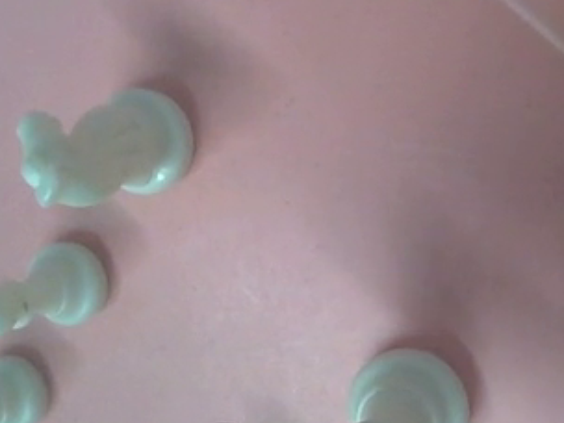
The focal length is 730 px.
What's the depth of the surface at x=288, y=305 in this frame?
around 5.0 inches
Tell me how much more distant the surface at x=175, y=104 is than the surface at x=457, y=84.
around 0.9 inches
Report the depth value at the surface at x=386, y=227.
around 4.5 inches
